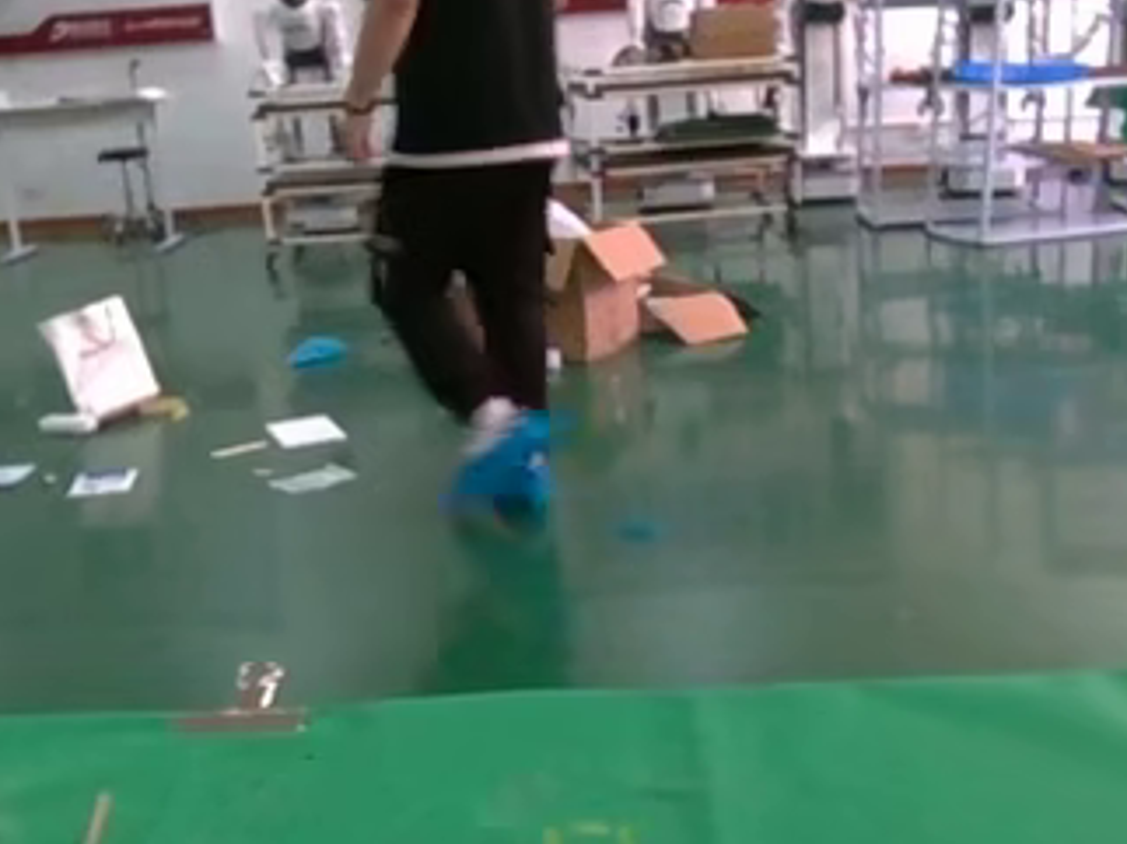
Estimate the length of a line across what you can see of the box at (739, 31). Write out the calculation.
Actual size ≈ 45.7 cm
Edges: (691, 31), (778, 31)
Size in the image = 778 - 691 = 87 px
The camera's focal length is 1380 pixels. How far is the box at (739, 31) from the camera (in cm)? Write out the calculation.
Depth = focal length * actual size / size in the image = 1380 * 45.7 / 87 = 724.9 cm
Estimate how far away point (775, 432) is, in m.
3.87
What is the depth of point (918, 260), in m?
6.03
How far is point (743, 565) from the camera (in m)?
2.98
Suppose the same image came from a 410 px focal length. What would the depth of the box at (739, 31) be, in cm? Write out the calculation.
Depth = focal length * actual size / size in the image = 410 * 45.7 / 87 = 215.4 cm
